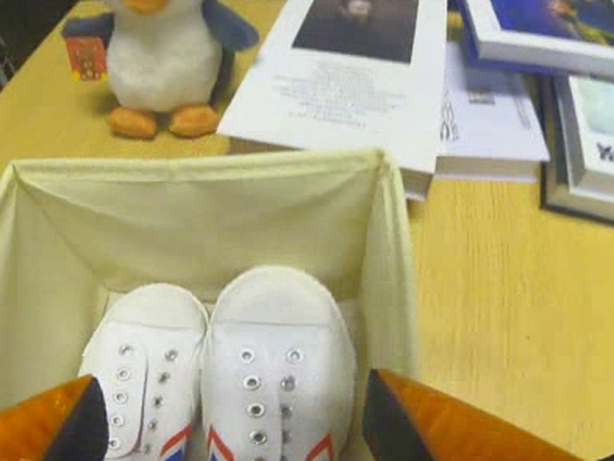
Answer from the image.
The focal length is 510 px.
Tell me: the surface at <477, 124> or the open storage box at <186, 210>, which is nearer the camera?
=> the open storage box at <186, 210>
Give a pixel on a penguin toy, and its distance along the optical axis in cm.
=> <160, 25>, 39 cm
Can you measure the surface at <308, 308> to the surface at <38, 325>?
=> ~16 cm
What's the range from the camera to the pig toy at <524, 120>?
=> pig toy not visible
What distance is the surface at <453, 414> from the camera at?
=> ~13 cm
